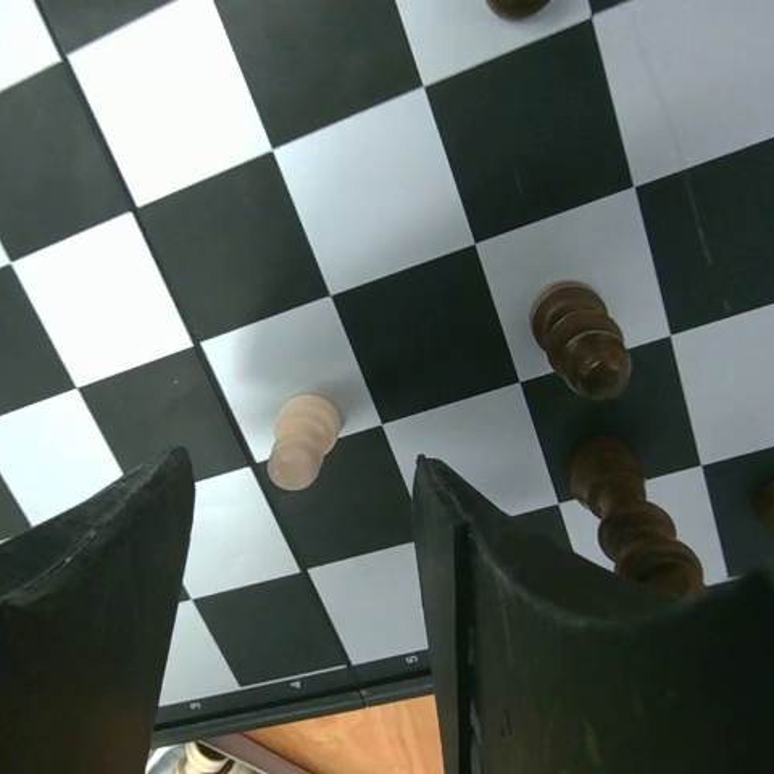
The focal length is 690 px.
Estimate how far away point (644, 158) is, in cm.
14.6
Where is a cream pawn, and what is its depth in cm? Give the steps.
Location: (303, 441)
Edge pixels: (274, 428), (326, 454)
Apparent size = sqrt((326 - 274)^2 + (454 - 428)^2) = 58 px
Physical size ≈ 1.4 cm
Depth = focal length * physical size / apparent size = 690 * 1.4 / 58 = 16.7 cm
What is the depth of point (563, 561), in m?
0.085
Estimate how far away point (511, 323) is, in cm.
16.2
